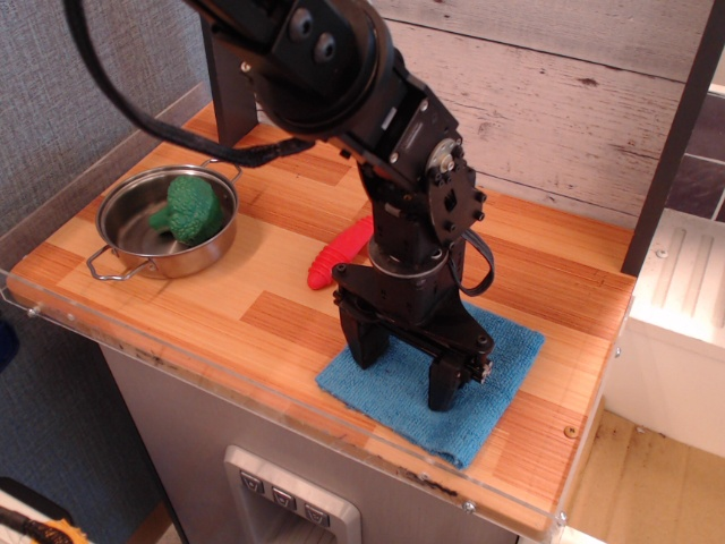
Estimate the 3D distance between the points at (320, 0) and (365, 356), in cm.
26.8
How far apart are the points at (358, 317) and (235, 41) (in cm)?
22.3
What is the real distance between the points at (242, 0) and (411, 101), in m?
0.097
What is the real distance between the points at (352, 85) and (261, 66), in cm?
2.8
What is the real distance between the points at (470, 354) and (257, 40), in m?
0.225
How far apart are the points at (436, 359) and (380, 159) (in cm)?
15.0
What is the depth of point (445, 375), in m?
0.368
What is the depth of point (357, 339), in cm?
40.8
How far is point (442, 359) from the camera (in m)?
0.371
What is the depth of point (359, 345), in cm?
41.4
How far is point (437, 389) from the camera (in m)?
0.383
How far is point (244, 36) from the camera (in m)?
0.195
